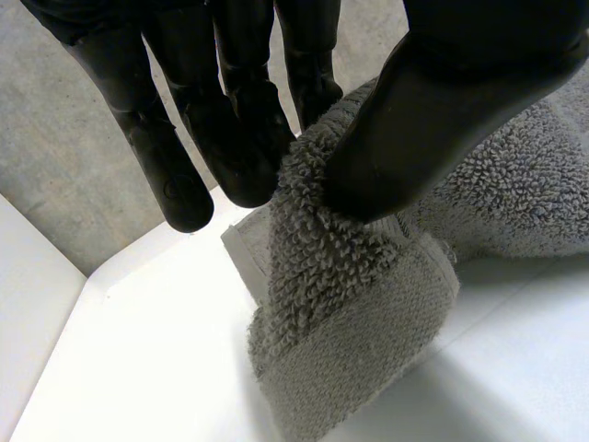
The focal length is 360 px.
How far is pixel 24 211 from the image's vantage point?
56.9 cm

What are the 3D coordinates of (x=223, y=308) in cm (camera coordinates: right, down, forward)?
(-6.0, 7.1, 30.3)

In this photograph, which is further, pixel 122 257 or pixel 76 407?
pixel 122 257

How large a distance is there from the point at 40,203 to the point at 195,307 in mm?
418

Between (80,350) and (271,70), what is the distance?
504 mm

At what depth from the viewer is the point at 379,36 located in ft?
2.179

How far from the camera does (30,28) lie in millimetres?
507

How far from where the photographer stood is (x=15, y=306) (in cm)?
42.8

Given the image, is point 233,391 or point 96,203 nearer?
point 233,391

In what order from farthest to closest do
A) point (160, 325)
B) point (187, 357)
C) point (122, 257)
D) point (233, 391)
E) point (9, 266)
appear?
1. point (122, 257)
2. point (9, 266)
3. point (160, 325)
4. point (187, 357)
5. point (233, 391)

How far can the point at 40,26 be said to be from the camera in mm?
510

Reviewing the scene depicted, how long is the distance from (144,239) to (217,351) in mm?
409

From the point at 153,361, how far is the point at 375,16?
26.02 inches

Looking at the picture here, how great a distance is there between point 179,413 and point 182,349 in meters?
0.065

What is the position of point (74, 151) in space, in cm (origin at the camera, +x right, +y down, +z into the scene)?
(-35.1, -11.5, 56.9)

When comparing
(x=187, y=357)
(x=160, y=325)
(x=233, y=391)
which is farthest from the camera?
(x=160, y=325)

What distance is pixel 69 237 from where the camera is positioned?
603mm

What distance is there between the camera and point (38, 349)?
411 millimetres

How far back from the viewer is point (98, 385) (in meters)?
0.301

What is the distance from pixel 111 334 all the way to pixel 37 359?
112 millimetres

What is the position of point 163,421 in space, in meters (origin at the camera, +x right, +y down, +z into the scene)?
(-0.082, 0.123, 0.223)

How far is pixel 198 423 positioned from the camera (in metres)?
0.206
